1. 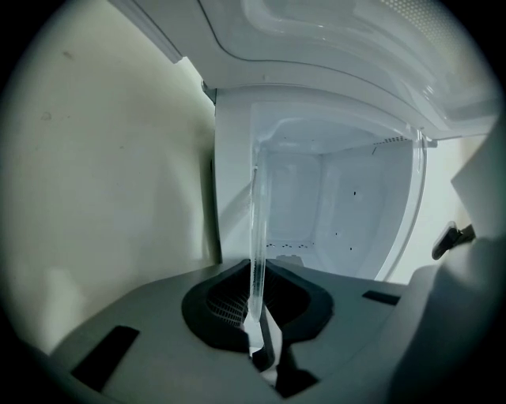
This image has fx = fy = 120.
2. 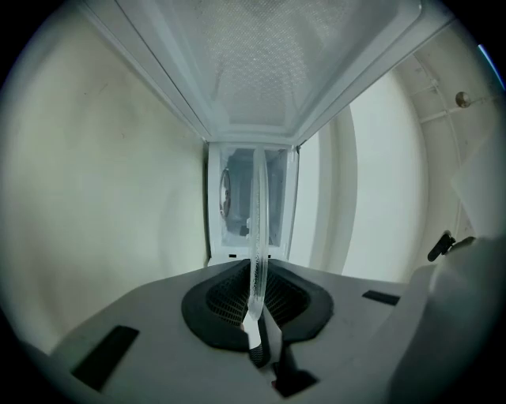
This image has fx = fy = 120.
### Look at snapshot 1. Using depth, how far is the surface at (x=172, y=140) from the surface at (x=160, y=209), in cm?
6.0 cm

